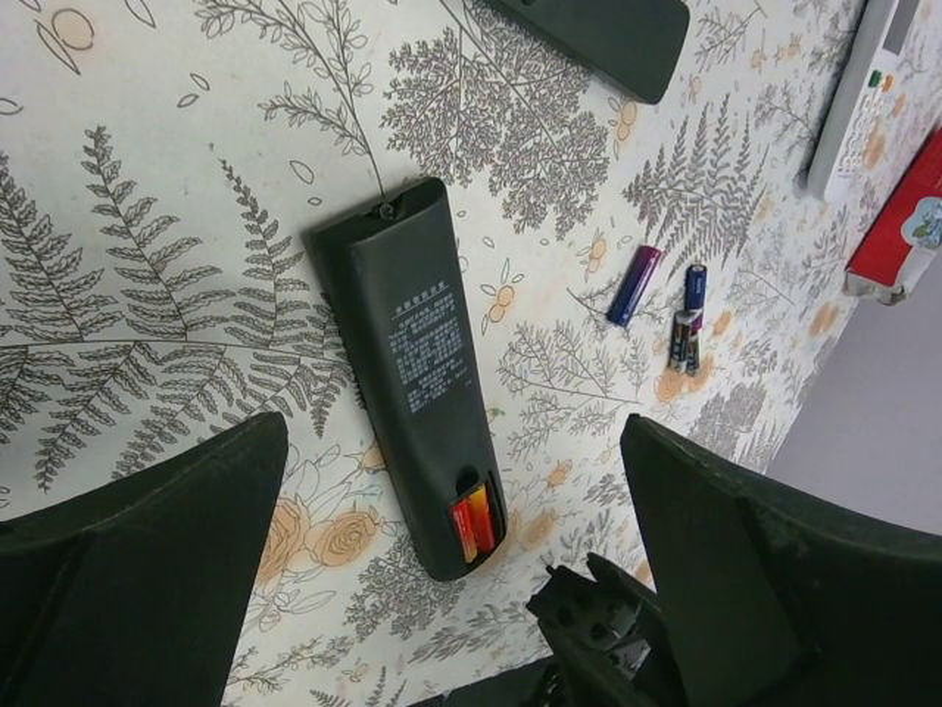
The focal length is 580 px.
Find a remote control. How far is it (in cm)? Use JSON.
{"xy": [869, 80], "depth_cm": 35.5}
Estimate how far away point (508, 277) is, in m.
0.24
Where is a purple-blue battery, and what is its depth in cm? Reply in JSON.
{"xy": [645, 261], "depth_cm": 29.0}
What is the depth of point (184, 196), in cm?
14.4
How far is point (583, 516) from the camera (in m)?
0.38
